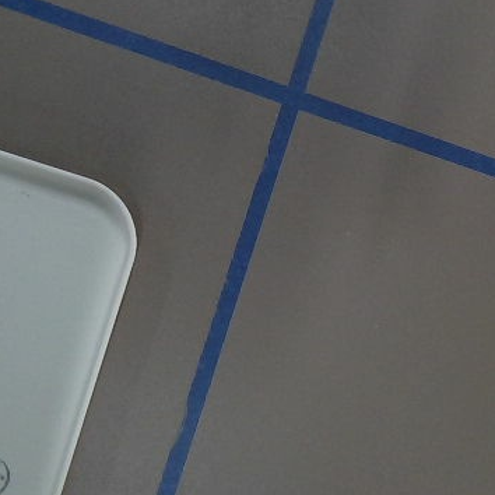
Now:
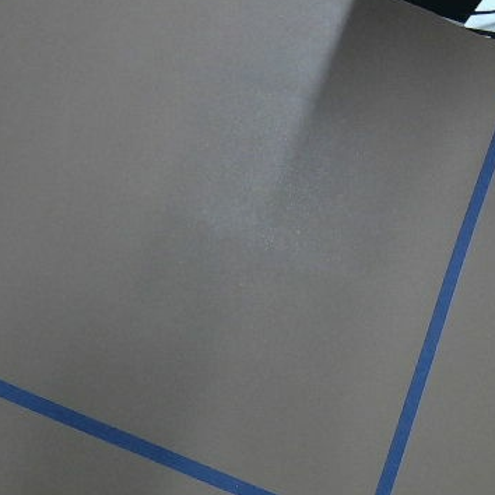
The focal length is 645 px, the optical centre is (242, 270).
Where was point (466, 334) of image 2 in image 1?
out of view
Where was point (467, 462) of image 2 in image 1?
[414, 4]
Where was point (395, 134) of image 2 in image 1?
out of view
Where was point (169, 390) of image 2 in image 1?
out of view
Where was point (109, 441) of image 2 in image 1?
out of view
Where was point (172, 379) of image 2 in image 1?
out of view
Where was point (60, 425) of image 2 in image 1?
out of view
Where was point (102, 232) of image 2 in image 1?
out of view
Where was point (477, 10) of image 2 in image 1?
out of view
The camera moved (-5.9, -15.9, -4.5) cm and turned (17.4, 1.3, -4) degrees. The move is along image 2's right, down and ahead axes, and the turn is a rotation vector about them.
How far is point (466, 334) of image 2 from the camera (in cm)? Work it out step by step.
Match in image 1: out of view, so can't triangulate
Estimated depth ≈ 46.3 cm
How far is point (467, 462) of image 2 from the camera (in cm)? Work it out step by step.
Match in image 1: (414, 4)
Lens distortion: small
With the camera's turn undone = (414, 4) rotated by (-17.4, -1.3, 4) degrees = (397, 225)
Parallax in y = 225 − 462 = -237 px
Pixels from centre = 225 − 270 = -45 px
Depth = (focal length × move down − pixels from centre × move ahead) ÷ parallax = (645 × (-15.9) − (-45) × (-4.5)) ÷ (-237) = (-10255.5 − 202.5) ÷ (-237) = -10458 ÷ (-237) = 44.1 cm
